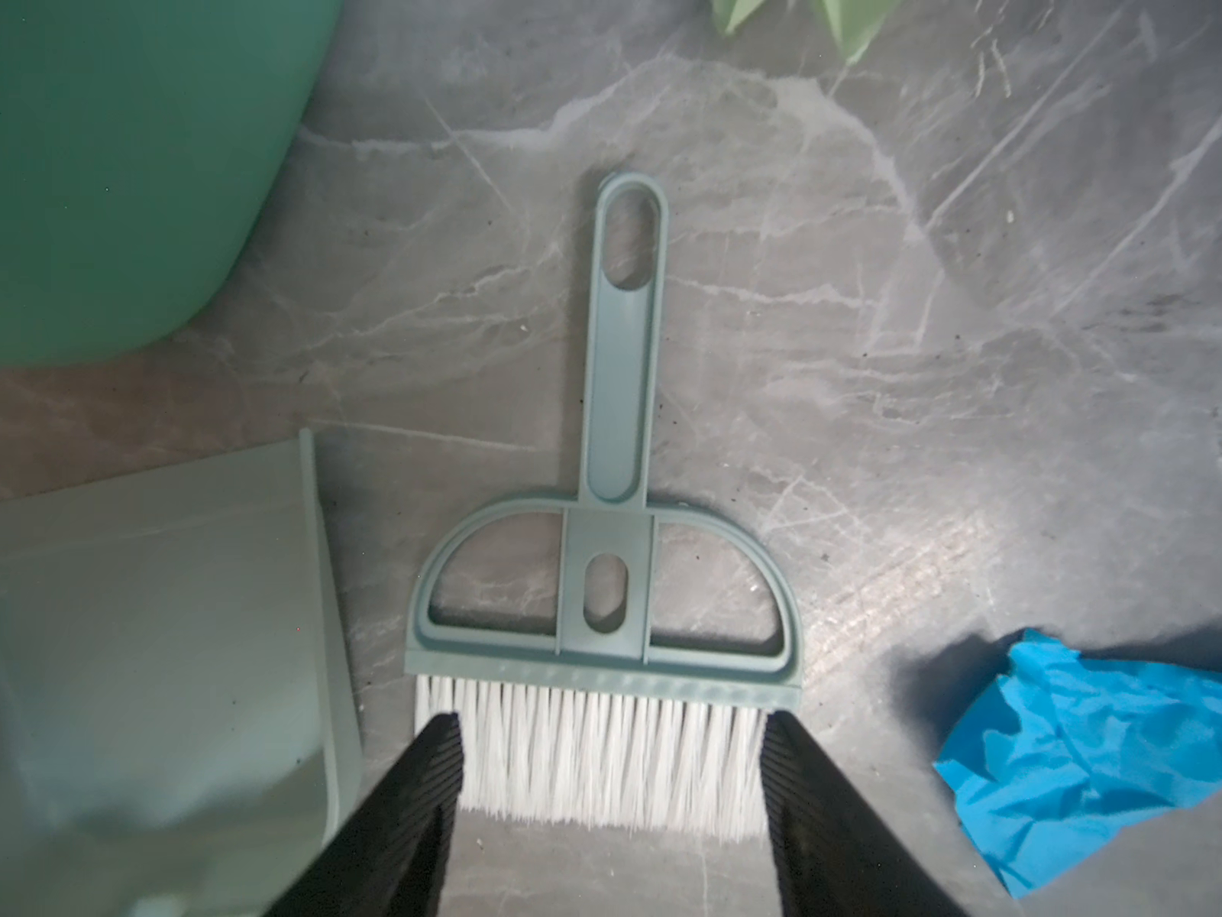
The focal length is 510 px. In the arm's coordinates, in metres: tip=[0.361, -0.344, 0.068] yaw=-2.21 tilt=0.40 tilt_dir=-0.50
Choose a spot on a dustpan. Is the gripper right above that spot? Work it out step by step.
Dustpan: pixel (130, 689)
Going straight down, the gripper lands at: (619, 627)
Offset right in the image ≈ -0.150 m
Offset up in the image ≈ -0.022 m
Image right, in the arm's axes = (cos(yaw), sin(yaw)) = (cos(-2.21), sin(-2.21)) = (-0.597, -0.803)
Image up, in the arm's axes = (-sin(yaw), cos(yaw)) = (0.803, -0.597)
Move = offset right × image right + offset up × image up = -0.150 × (-0.597, -0.803) + (-0.022) × (0.803, -0.597) = (0.072, 0.134) m
New position = tip + move = (0.361, -0.344) + (0.072, 0.134) = (0.433, -0.210) m
Distance to move = √(0.072² + 0.134²) = 0.152 m
Lined up (within 0.02 m)? 0.152 ≥ 0.02, so no
